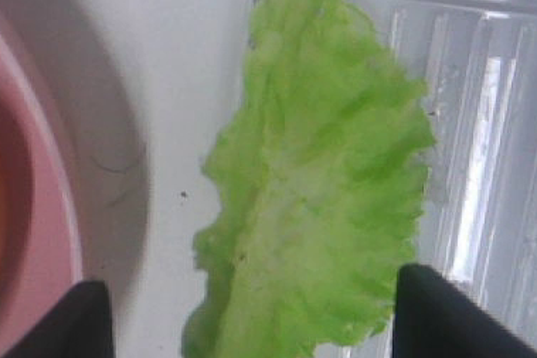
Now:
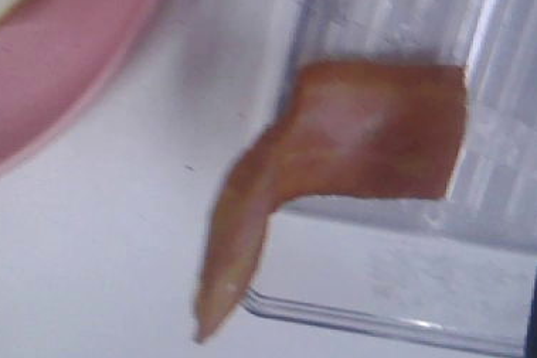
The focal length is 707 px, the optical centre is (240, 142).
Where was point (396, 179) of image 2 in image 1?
out of view
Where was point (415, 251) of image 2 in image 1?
out of view
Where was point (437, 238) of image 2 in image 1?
out of view
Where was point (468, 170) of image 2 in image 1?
out of view
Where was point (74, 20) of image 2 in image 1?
out of view
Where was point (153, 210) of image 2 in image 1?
out of view
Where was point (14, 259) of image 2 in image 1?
out of view
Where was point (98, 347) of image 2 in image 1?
out of view
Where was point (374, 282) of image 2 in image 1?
out of view
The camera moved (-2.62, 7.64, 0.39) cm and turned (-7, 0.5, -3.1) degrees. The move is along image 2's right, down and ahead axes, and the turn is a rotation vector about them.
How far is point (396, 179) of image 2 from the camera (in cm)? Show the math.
Match in image 1: out of view, so can't triangulate
Depth ≈ 21.2 cm
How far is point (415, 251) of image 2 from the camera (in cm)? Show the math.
Match in image 1: out of view, so can't triangulate
Depth ≈ 22.9 cm
